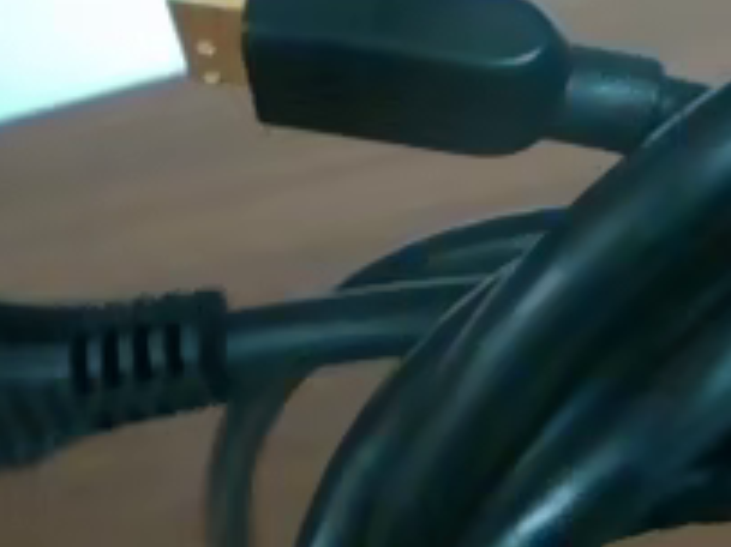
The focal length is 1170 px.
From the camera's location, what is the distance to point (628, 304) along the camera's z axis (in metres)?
0.081

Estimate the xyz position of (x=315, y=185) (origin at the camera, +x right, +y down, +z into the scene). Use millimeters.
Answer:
(-24, -43, 562)

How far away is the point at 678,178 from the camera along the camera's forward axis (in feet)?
0.266

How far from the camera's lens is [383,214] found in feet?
1.758

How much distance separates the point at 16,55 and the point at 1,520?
0.890 ft

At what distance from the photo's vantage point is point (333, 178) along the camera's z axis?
56.2 cm

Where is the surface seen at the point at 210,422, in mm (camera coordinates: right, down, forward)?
(-63, 61, 488)

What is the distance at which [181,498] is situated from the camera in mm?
470

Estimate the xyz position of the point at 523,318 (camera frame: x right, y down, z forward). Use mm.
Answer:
(11, 3, 82)

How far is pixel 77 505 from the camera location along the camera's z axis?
484 mm

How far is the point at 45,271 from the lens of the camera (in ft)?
1.908

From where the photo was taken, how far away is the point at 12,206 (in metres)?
0.621

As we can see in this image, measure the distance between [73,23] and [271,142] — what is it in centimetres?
13.4

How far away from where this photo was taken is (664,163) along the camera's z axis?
8.2 centimetres
